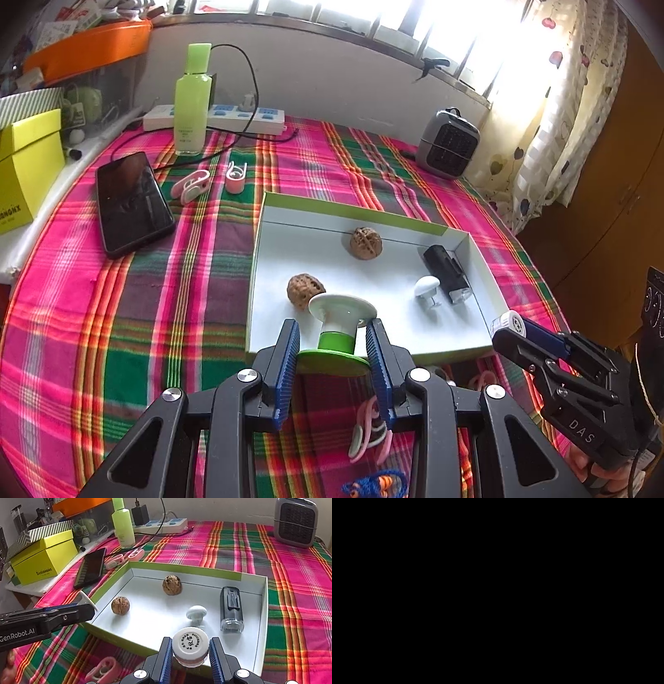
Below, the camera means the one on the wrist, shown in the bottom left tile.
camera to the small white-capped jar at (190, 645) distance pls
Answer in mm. The small white-capped jar at (190, 645) sits 113 millimetres from the camera.
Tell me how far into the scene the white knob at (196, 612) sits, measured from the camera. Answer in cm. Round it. Relative to the camera, the white knob at (196, 612) sits at a depth of 20 centimetres.
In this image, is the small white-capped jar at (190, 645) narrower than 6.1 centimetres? yes
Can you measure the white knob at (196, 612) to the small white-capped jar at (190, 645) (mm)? distance from the white knob at (196, 612) to the small white-capped jar at (190, 645) is roughly 90 millimetres
